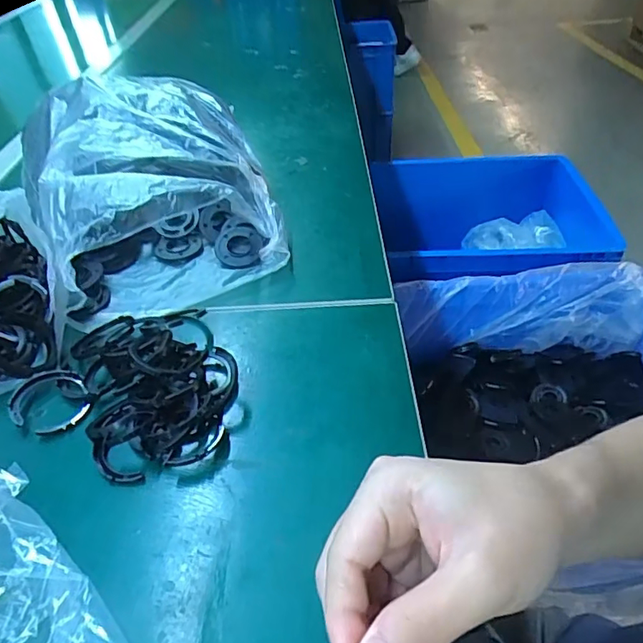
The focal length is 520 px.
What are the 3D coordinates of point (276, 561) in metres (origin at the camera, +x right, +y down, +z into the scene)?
(-0.024, 0.125, 0.271)

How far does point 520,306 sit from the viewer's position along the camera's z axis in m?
0.909

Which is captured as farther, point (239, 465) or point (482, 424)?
point (482, 424)

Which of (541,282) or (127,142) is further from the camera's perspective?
(541,282)

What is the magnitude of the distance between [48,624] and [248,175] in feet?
1.195

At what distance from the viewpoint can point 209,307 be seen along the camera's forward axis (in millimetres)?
423

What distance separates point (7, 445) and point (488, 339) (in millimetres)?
794

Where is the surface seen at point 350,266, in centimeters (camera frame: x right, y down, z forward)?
(2.6, -4.9, 46.2)

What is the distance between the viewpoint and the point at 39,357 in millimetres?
388

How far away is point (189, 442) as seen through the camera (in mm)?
332

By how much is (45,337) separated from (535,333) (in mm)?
790

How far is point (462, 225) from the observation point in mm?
1353

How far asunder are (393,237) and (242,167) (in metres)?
0.972

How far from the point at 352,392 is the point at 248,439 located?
0.078 m

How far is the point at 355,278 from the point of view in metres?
0.450

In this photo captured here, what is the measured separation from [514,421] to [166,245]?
1.936 ft

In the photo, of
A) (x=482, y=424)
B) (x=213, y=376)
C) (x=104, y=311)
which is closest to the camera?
(x=213, y=376)

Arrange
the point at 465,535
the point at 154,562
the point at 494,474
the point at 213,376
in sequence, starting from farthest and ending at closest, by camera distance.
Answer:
1. the point at 213,376
2. the point at 154,562
3. the point at 494,474
4. the point at 465,535

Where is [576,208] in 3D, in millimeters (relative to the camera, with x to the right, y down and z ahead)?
(657, -293, 1342)

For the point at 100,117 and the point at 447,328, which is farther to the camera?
the point at 447,328

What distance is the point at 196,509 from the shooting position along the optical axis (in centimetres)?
29.8

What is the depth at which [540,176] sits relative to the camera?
1.257 m

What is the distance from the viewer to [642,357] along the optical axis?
901mm
